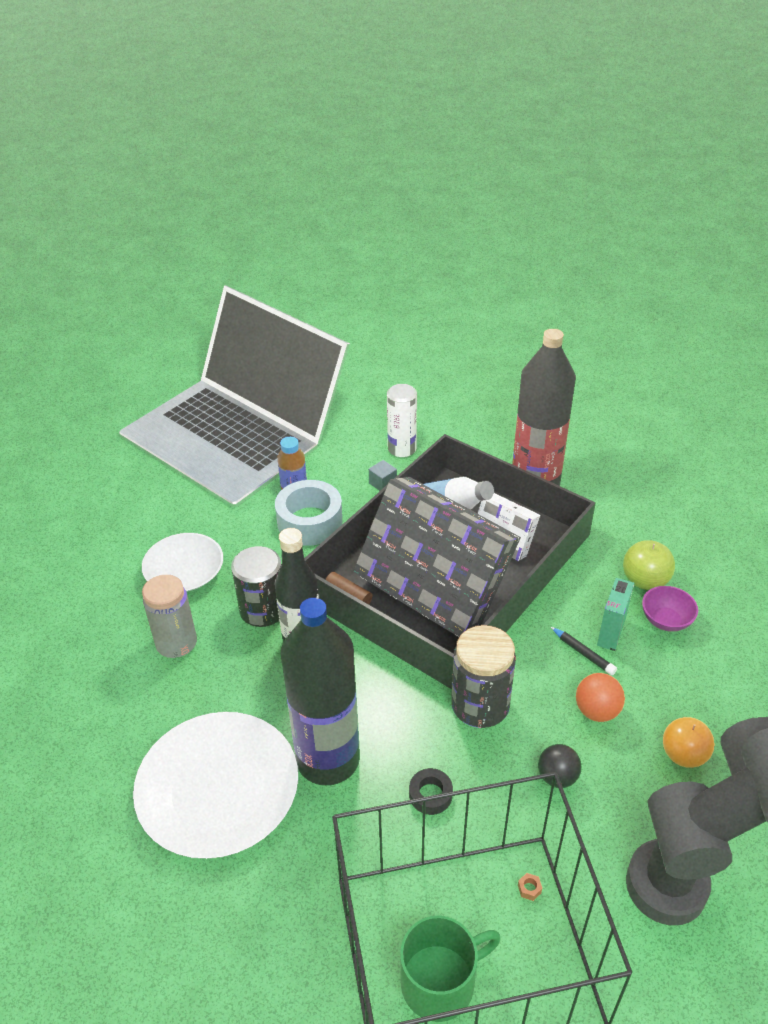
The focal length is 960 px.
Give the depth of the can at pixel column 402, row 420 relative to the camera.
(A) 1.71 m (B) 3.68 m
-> (A) 1.71 m
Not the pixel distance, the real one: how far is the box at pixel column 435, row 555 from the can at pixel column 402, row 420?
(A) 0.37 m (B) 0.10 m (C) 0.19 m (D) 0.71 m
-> (A) 0.37 m
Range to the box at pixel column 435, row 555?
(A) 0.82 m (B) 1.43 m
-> (B) 1.43 m
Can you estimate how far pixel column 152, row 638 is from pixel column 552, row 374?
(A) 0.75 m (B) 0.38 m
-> (A) 0.75 m
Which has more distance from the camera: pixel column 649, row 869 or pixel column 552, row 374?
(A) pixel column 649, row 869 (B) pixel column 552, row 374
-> (B) pixel column 552, row 374
